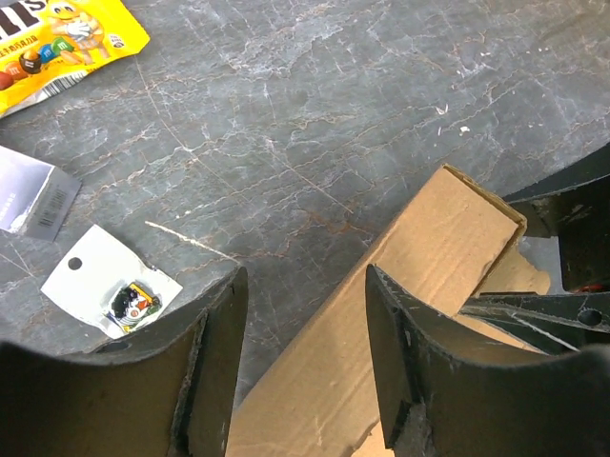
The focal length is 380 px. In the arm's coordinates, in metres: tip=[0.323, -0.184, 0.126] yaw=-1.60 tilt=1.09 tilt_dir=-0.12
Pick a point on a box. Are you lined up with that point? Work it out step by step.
Box: at (39, 192)
Where the gripper would land, going straight down: (279, 291)
Gap right in the picture ≈ -0.138 m
Gap up in the picture ≈ 0.052 m
Picture right, in the arm's axes = (cos(yaw), sin(yaw)) = (cos(-1.60), sin(-1.60)) = (-0.029, -1.000)
Picture up, in the arm's axes = (-sin(yaw), cos(yaw)) = (1.000, -0.029)
Move = gap right × picture right + gap up × picture up = -0.138 × (-0.029, -1.000) + 0.052 × (1.000, -0.029) = (0.056, 0.136) m
New position = tip + move = (0.323, -0.184) + (0.056, 0.136) = (0.379, -0.048) m
Distance to move = √(0.056² + 0.136²) = 0.147 m
Lined up (within 0.02 m)? 0.147 ≥ 0.02, so no
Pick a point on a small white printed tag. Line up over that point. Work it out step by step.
Small white printed tag: at (100, 283)
Where the gripper would land, going straight down: (279, 291)
Gap right in the picture ≈ -0.110 m
Gap up in the picture ≈ 0.004 m
Picture right, in the arm's axes = (cos(yaw), sin(yaw)) = (cos(-1.60), sin(-1.60)) = (-0.029, -1.000)
Picture up, in the arm's axes = (-sin(yaw), cos(yaw)) = (1.000, -0.029)
Move = gap right × picture right + gap up × picture up = -0.110 × (-0.029, -1.000) + 0.004 × (1.000, -0.029) = (0.007, 0.110) m
New position = tip + move = (0.323, -0.184) + (0.007, 0.110) = (0.330, -0.074) m
Distance to move = √(0.007² + 0.110²) = 0.110 m
Lined up before the move (within 0.02 m)? 0.110 ≥ 0.02, so no
